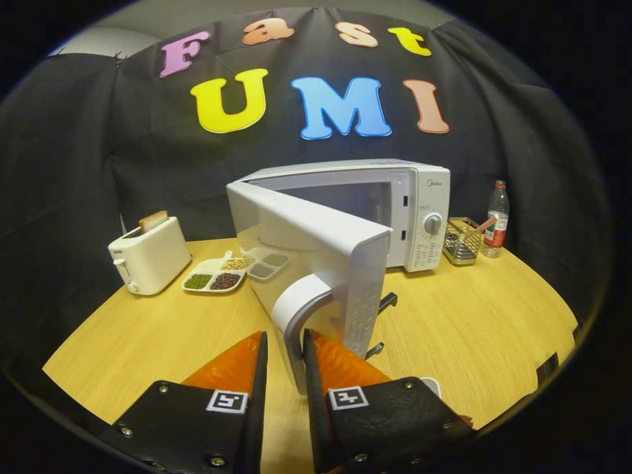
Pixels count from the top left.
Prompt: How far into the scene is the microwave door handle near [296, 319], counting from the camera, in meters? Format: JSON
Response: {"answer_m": 0.114}

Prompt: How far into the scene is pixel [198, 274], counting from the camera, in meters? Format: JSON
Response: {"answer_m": 0.509}

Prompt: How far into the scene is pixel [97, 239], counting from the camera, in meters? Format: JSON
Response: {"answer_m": 0.558}

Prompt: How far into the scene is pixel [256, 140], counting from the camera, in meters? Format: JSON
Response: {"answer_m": 0.718}

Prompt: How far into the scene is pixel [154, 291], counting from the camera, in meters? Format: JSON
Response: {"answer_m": 0.427}

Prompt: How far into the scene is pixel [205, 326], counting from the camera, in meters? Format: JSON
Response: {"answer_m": 0.341}

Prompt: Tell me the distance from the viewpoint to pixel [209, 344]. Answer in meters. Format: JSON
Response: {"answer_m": 0.298}

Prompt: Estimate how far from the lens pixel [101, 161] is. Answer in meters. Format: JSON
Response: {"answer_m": 0.538}

